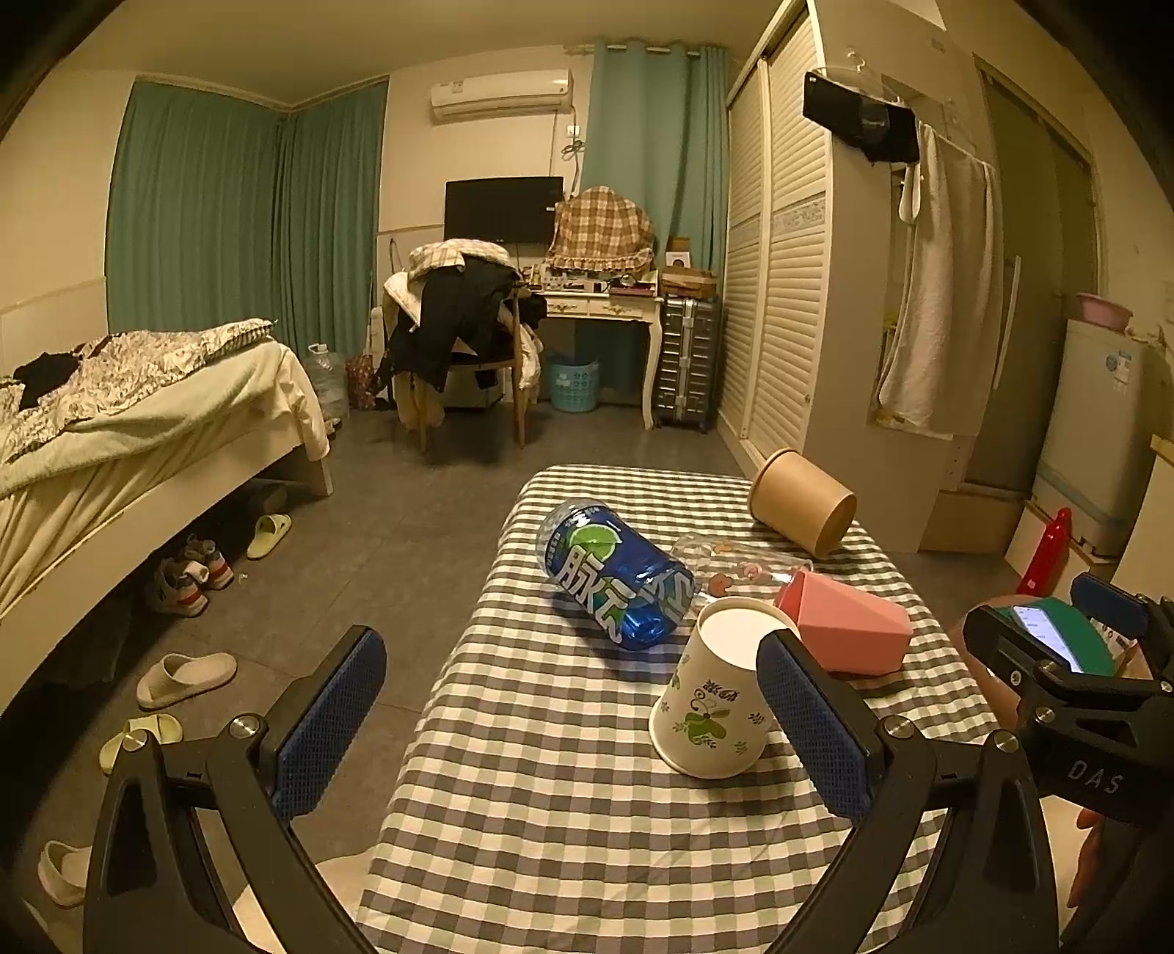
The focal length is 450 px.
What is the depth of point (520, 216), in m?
2.34
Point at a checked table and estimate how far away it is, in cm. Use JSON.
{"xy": [557, 807], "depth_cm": 18.8}
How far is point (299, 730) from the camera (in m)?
0.07
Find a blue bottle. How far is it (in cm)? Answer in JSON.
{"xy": [613, 569], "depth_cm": 27.9}
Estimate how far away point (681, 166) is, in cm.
209.4
